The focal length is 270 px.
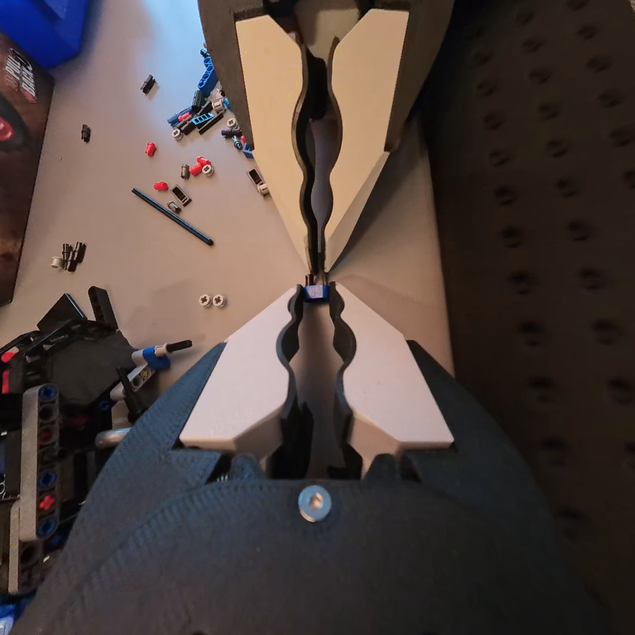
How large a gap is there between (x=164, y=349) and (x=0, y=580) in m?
0.100

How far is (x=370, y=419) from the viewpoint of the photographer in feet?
0.222

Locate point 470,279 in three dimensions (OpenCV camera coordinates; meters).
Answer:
(0.071, -0.017, 0.124)

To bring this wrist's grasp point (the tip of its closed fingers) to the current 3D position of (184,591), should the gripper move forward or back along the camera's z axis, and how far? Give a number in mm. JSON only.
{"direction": "back", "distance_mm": 112}

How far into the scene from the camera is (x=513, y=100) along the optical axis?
0.134 m

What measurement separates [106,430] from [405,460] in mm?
152

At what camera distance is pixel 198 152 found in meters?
0.209

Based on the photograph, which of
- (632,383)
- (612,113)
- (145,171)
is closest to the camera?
(632,383)

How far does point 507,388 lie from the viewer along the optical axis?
0.349ft

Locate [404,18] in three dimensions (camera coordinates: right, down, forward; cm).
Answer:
(3.0, -10.2, 9.1)

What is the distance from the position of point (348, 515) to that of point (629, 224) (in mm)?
154

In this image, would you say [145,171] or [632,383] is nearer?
[632,383]

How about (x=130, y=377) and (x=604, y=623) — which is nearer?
(x=604, y=623)

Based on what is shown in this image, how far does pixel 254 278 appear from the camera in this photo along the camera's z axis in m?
0.169

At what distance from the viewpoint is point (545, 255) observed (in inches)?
4.45

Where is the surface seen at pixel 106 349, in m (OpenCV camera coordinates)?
(-0.117, 0.018, 0.147)

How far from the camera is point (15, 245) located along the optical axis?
0.750 ft

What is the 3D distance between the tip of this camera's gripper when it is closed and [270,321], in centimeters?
5.3

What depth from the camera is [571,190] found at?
0.117 m

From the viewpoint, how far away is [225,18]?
99 mm

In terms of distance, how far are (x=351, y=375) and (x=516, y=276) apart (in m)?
0.089

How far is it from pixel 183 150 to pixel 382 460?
258 millimetres

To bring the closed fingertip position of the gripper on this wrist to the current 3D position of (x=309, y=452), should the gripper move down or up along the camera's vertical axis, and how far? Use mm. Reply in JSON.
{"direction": "down", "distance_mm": 84}

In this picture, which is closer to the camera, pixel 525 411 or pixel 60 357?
pixel 525 411

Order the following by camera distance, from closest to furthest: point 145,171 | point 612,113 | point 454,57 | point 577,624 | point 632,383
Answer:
point 577,624, point 632,383, point 612,113, point 454,57, point 145,171

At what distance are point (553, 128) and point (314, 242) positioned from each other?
0.408 ft

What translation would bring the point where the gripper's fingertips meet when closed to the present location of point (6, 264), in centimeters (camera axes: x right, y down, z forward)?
(-25.8, -2.8, 6.9)
